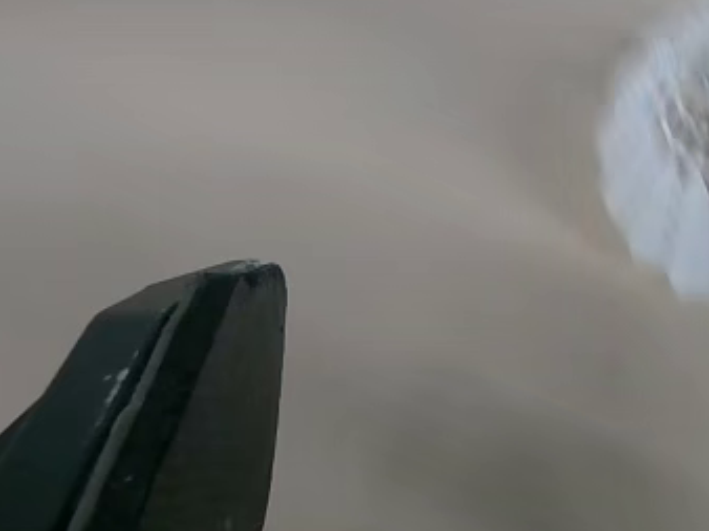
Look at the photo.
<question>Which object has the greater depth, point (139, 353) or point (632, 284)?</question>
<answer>Point (632, 284)</answer>
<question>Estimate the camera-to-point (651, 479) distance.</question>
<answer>11.1 centimeters</answer>
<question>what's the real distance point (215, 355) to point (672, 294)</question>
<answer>9.5 centimeters</answer>
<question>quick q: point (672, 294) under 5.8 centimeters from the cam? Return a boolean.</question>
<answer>False</answer>
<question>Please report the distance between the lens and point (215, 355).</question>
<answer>7.6 centimeters</answer>
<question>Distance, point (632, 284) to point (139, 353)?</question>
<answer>9.8 centimeters</answer>
